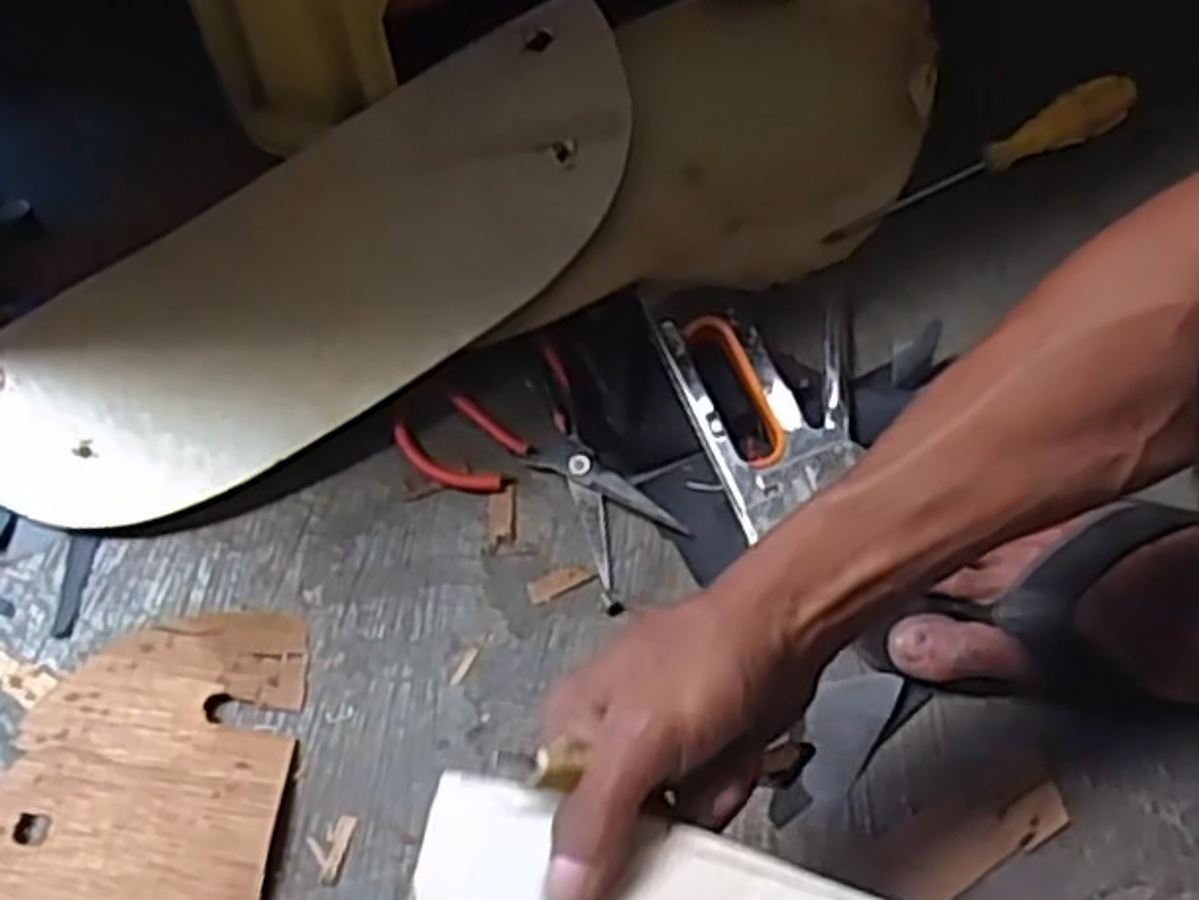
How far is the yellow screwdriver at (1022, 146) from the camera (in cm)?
71.3
